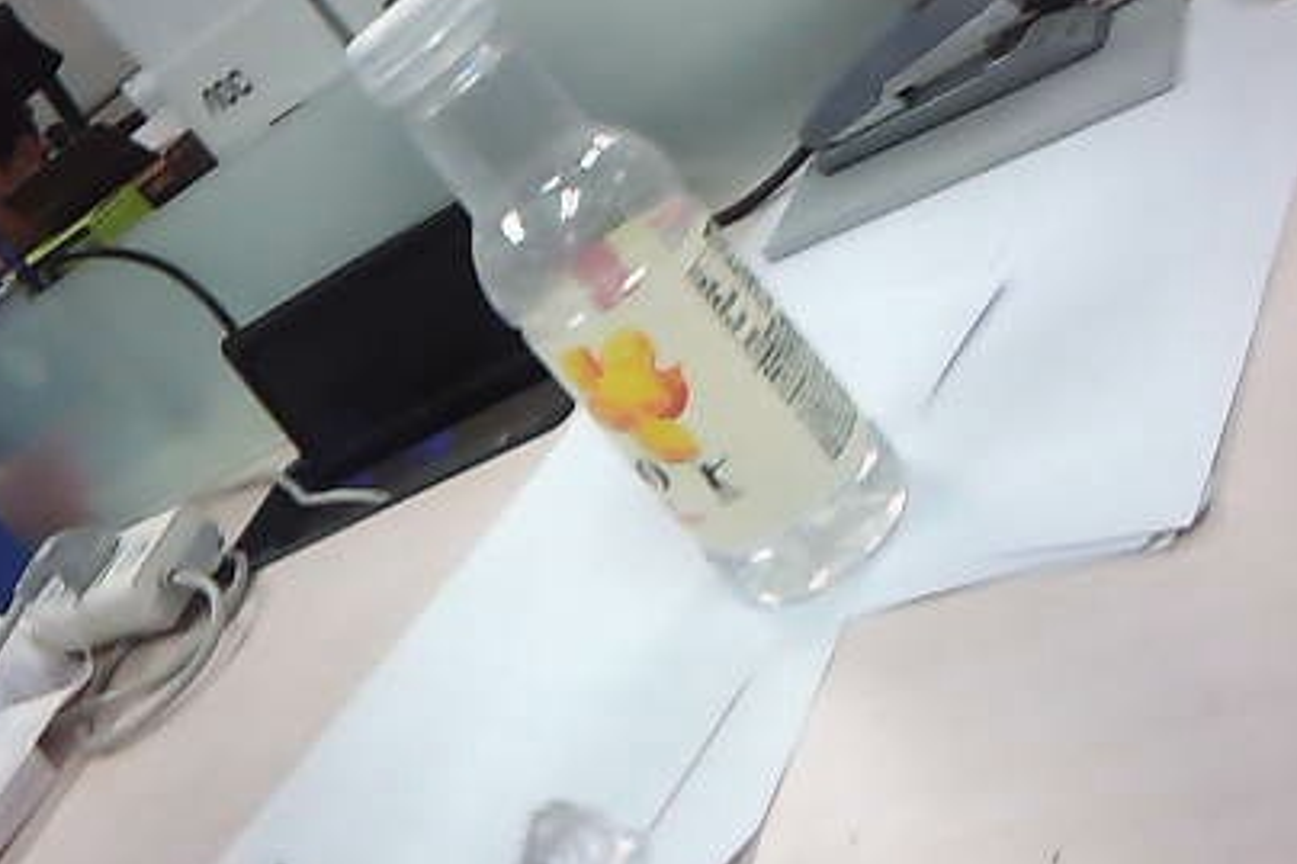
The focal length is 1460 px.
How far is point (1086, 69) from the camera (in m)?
0.575
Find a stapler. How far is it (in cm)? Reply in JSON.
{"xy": [971, 40], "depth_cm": 60.9}
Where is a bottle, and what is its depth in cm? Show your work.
Location: (608, 264)
Edge pixels: (391, 9), (859, 560)
Size in the image = √((859 − 391)² + (560 − 9)²) = 723 px
True size ≈ 20.2 cm
Distance = focal length × true size ÷ size in the image = 1460 × 20.2 ÷ 723 = 40.8 cm
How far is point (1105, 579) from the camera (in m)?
0.353
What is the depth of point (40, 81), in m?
2.264
